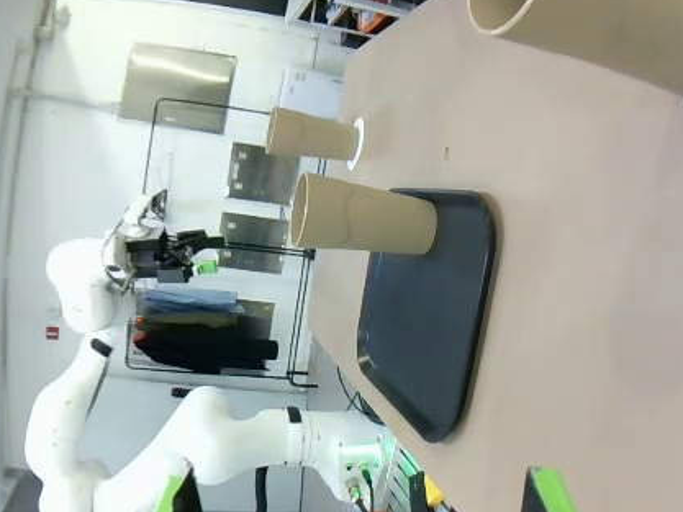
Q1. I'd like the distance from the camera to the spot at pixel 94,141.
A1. Close to 406.8 cm.

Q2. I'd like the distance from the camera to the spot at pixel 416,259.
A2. Close to 71.6 cm.

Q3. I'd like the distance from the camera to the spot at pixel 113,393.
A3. Close to 421.9 cm.

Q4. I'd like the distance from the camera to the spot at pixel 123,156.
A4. Close to 412.5 cm.

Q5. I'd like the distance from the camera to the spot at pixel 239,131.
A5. Close to 430.4 cm.

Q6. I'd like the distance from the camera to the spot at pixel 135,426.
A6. Close to 425.3 cm.

